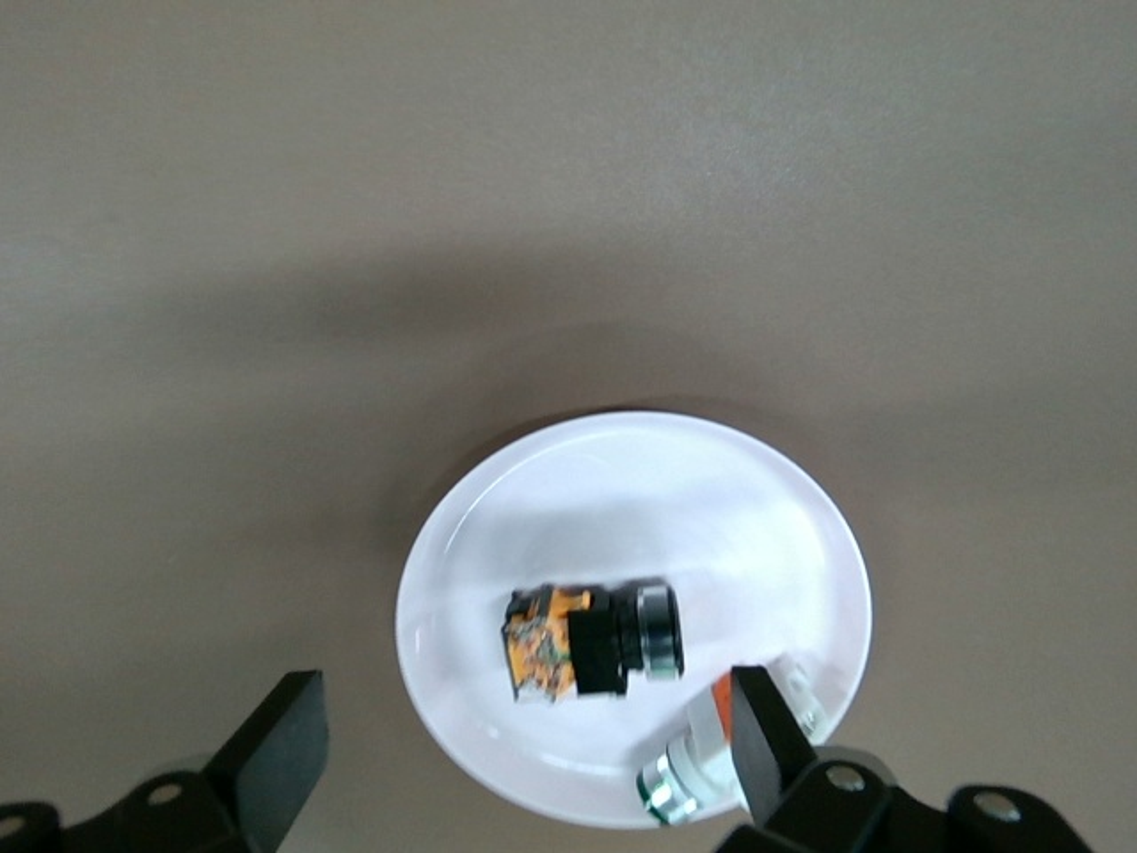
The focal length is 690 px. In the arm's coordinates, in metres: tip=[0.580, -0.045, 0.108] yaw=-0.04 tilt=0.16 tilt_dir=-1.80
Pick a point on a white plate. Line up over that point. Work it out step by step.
White plate: at (601, 498)
Going straight down, the gripper lands at: (550, 505)
Gap right in the picture ≈ 0.020 m
Gap up in the picture ≈ 0.003 m
Picture right, in the arm's axes = (cos(yaw), sin(yaw)) = (cos(-0.04), sin(-0.04)) = (0.999, -0.040)
Picture up, in the arm's axes = (-sin(yaw), cos(yaw)) = (0.040, 0.999)
Move = gap right * picture right + gap up * picture up = 0.020 * (0.999, -0.040) + 0.003 * (0.040, 0.999) = (0.020, 0.002) m
Goal = tip + move = (0.580, -0.045) + (0.020, 0.002) = (0.600, -0.043) m
Length of the move = sqrt(0.020^2 + 0.002^2) = 0.02010 m
Lined up already (within 0.02 m)? 0.02010 >= 0.02, so no
